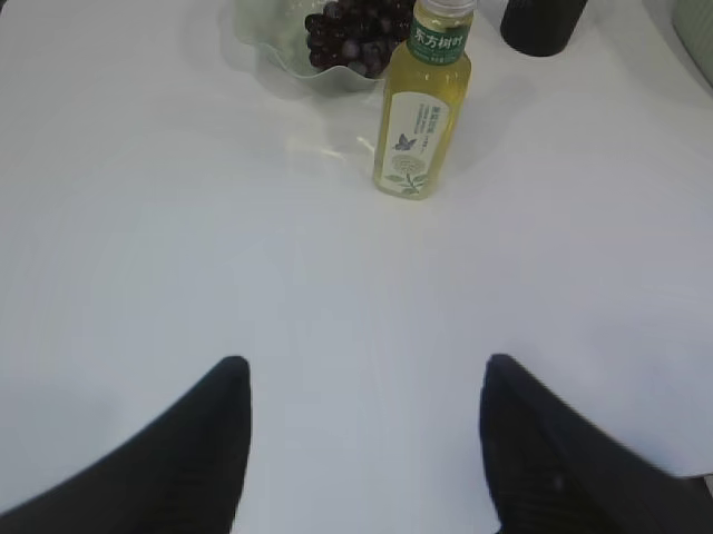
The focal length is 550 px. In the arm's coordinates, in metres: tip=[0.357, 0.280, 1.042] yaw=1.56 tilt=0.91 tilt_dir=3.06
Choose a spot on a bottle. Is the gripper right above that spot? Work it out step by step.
Bottle: pixel (429, 71)
Where the gripper would land: (320, 513)
Error right in the picture ≈ 0.053 m
Error up in the picture ≈ 0.242 m
Picture right, in the arm's axes = (cos(yaw), sin(yaw)) = (cos(1.56), sin(1.56)) = (0.011, 1.000)
Picture up, in the arm's axes = (-sin(yaw), cos(yaw)) = (-1.000, 0.011)
Move = error right * picture right + error up * picture up = 0.053 * (0.011, 1.000) + 0.242 * (-1.000, 0.011) = (-0.241, 0.056) m
Target = tip + move = (0.357, 0.280) + (-0.241, 0.056) = (0.116, 0.336) m
Length of the move = sqrt((-0.241)^2 + 0.056^2) = 0.247 m
Lined up (within 0.02 m)? 0.247 >= 0.02, so no
